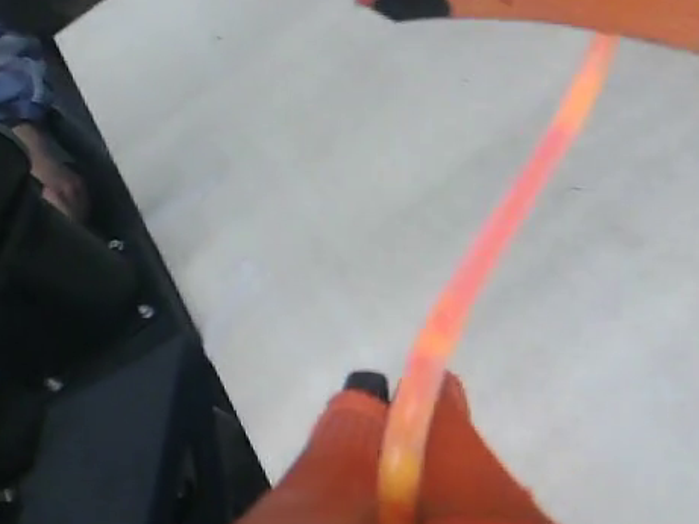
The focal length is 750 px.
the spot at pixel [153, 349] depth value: 44.7 cm.
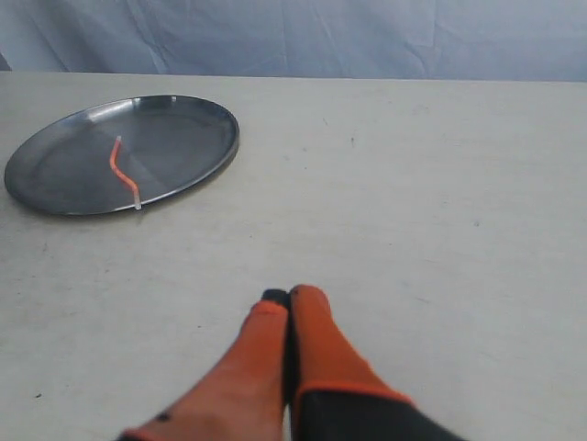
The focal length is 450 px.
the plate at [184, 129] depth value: 57.3 cm.
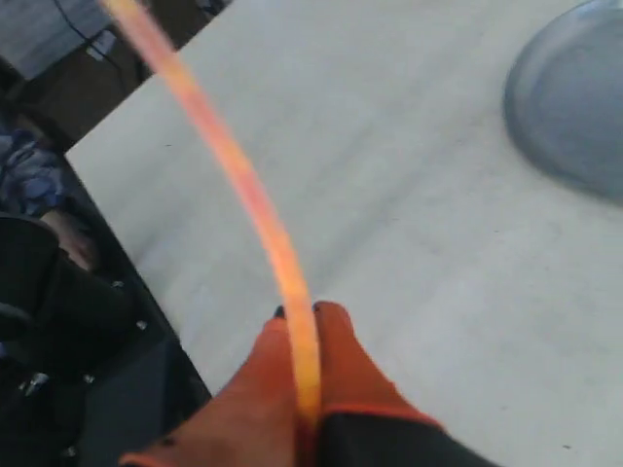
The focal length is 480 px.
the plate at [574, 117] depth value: 42.0 cm.
